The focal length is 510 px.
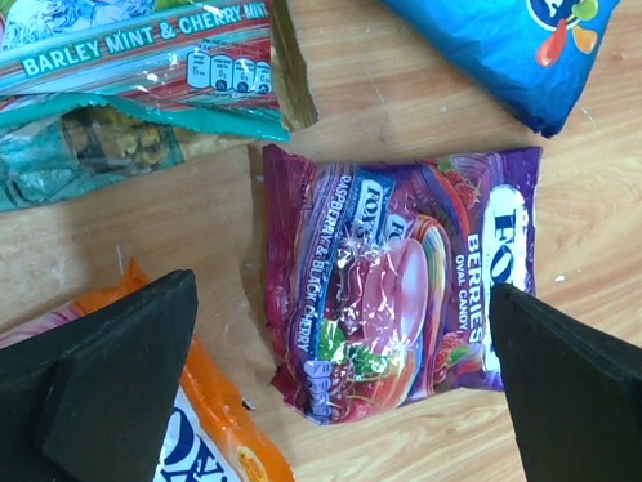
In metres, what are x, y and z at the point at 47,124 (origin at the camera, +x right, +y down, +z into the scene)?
(-0.102, -0.044, 0.189)

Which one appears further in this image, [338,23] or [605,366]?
[338,23]

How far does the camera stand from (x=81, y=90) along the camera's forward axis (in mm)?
162

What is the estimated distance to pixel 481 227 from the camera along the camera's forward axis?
0.241 m

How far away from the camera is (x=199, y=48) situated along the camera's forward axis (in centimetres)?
17.5

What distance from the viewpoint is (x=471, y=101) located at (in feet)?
0.866

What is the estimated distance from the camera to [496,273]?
0.841 feet

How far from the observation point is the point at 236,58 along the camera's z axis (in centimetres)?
18.2

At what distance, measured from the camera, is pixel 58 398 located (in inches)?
3.20

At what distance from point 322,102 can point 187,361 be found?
0.423ft

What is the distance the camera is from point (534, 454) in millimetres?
111

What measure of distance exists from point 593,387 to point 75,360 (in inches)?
3.47

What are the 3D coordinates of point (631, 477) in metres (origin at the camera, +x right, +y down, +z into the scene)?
(0.046, 0.035, 0.074)

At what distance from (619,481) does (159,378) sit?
0.098m

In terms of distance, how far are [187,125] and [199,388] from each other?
0.340 ft

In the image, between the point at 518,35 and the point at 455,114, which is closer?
the point at 518,35

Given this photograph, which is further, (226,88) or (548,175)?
(548,175)

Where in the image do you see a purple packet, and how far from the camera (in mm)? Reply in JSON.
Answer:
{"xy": [400, 285], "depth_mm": 218}
